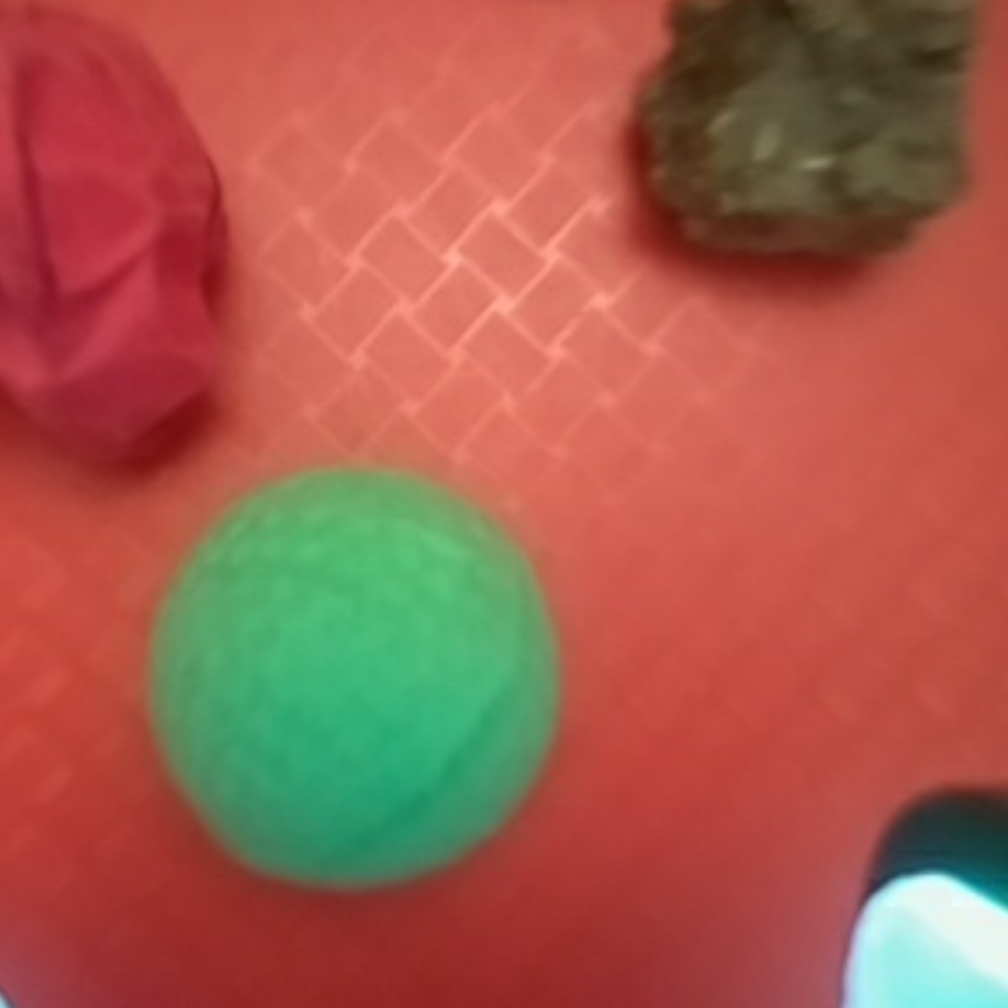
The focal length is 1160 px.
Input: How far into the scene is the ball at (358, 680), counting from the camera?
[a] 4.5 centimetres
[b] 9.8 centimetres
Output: [b]
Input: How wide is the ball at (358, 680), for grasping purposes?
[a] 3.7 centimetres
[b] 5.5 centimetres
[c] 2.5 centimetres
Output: [a]
